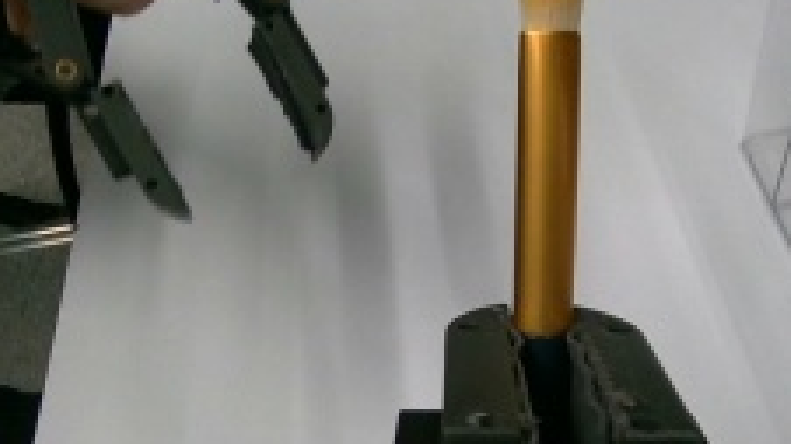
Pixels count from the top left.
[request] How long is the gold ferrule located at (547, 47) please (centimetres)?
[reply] 3.3
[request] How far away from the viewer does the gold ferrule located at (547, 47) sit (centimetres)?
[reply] 8.1
